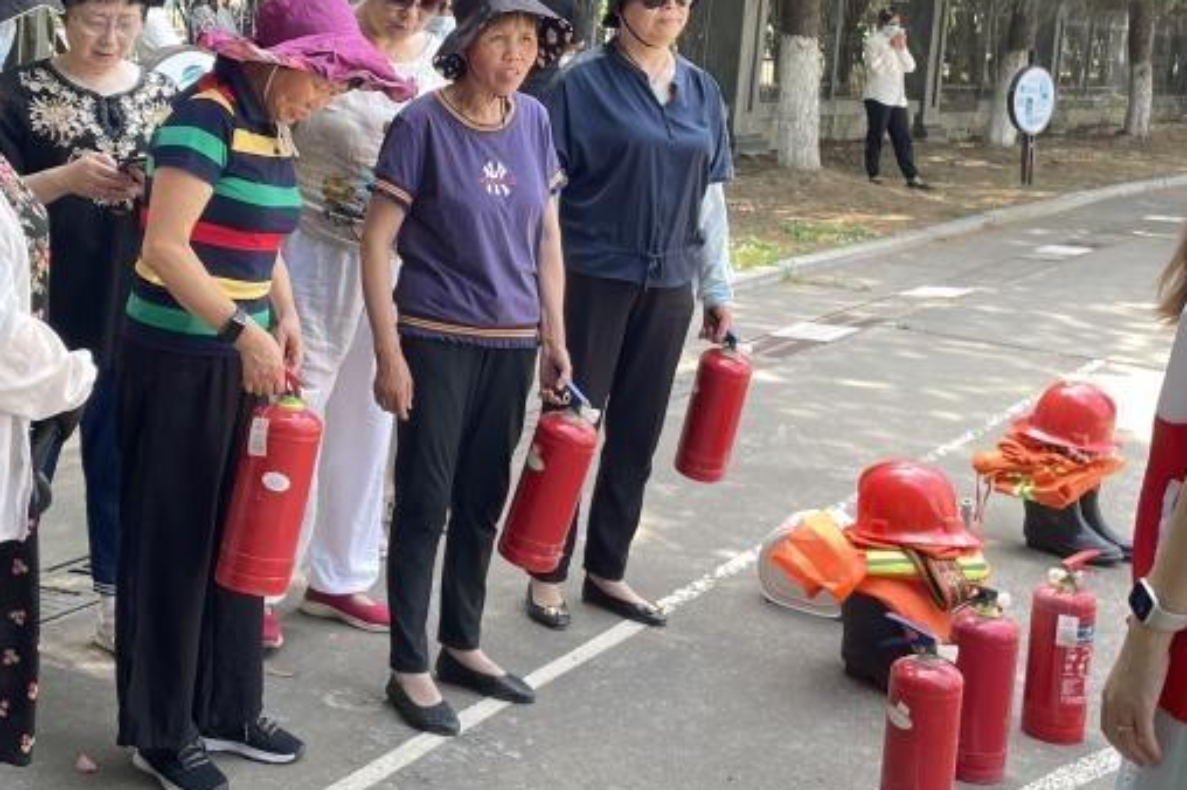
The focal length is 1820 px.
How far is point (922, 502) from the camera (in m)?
5.06
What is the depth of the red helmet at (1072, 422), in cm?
612.1
